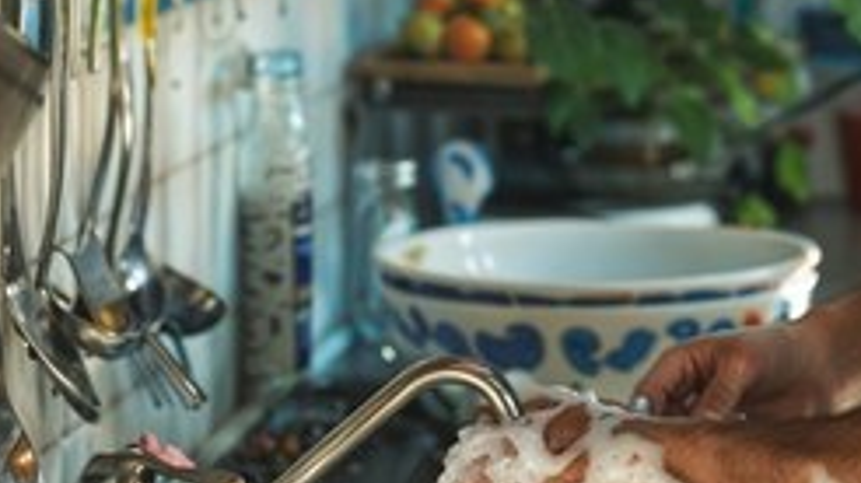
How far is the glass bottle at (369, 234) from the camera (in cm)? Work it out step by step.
Endpoints: (383, 158), (383, 354)
True size ≈ 21.6 cm
Apparent size = 354 - 158 = 196 px
Focal length ≈ 2560 px
Distance from the camera = focal length × true size / apparent size = 2560 × 21.6 / 196 = 282.1 cm
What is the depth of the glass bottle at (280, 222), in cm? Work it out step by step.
Endpoints: (276, 48), (274, 390)
True size ≈ 33.1 cm
Apparent size = √((276 - 274)² + (390 - 48)²) = 342 px
Distance from the camera = focal length × true size / apparent size = 2560 × 33.1 / 342 = 247.8 cm
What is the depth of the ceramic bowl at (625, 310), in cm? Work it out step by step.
Endpoints: (376, 279), (813, 304)
True size ≈ 37.7 cm
Apparent size = √((813 - 376)² + (304 - 279)²) = 438 px
Distance from the camera = focal length × true size / apparent size = 2560 × 37.7 / 438 = 220.3 cm
